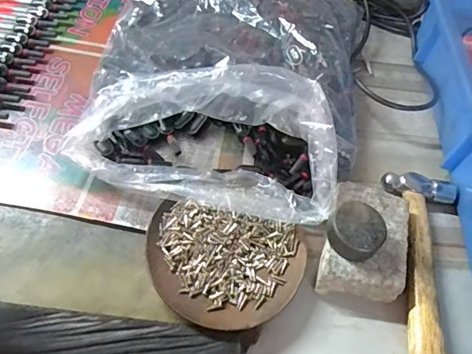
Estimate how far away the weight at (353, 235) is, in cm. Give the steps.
Opposite edges: (356, 200), (356, 262)
True size ≈ 4.5 cm
Apparent size = 262 - 200 = 62 px
Focal length ≈ 430 px
Depth = focal length · true size / apparent size = 430 · 4.5 / 62 = 31.2 cm
